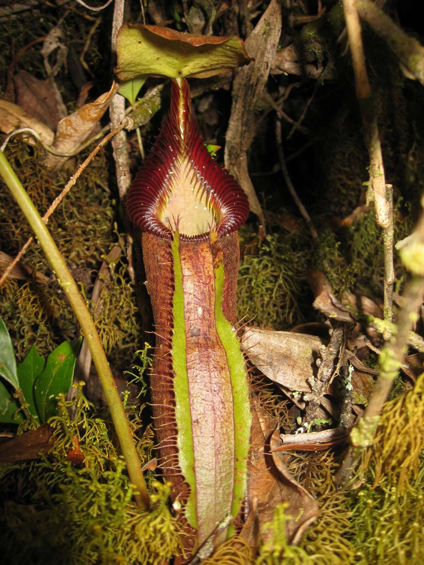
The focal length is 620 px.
### Is the pitcher mouth small enough across to fit a 22mm opening?
[1] No [2] Yes
1

### Work out how far the pitcher mouth is from the camera's viewpoint.
[1] 265mm [2] 148mm [3] 473mm
1

### Along the viewing direction, how far away is the dried brown leaf at x=274, y=483?
[1] 226mm [2] 762mm [3] 415mm
1

### Depth-wise, the thin branch at x=290, y=183 or the dry plant stem at x=388, y=263: which comes first?
[1] the dry plant stem [2] the thin branch
1

### What would the dry plant stem at x=388, y=263 measure tip to tip?
[1] 235mm [2] 114mm [3] 485mm [4] 55mm
4

### How far is the dried brown leaf at x=274, y=483 away from the thin branch at x=290, y=183?
[1] 661mm [2] 324mm [3] 159mm [4] 1346mm
3

### How long is it, the pitcher mouth?
[1] 132mm [2] 66mm [3] 524mm [4] 263mm
2

